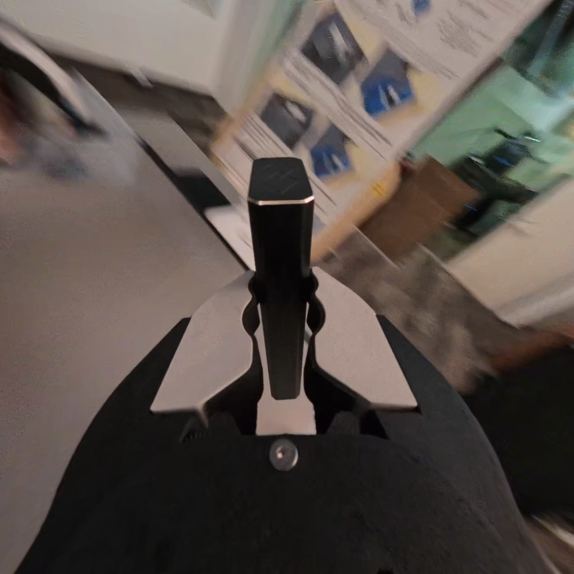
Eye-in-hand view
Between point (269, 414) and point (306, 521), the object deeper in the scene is point (269, 414).
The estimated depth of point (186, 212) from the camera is 571 mm.
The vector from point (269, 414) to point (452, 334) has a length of 2710 mm.
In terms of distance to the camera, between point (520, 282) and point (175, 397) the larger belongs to point (520, 282).
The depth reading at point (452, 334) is 2467 mm.
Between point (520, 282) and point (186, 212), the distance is 4157 mm.
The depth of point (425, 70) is 340 mm.
